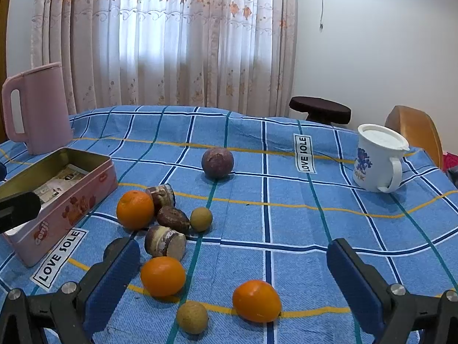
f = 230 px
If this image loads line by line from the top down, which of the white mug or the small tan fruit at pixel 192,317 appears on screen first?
The white mug.
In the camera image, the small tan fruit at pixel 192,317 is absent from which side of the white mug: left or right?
Right.
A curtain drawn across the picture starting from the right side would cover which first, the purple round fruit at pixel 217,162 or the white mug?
The white mug.
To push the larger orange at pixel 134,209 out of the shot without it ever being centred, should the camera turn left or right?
Right.
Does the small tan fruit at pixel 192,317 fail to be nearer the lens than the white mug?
No.
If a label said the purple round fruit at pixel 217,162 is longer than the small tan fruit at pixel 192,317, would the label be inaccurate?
No.
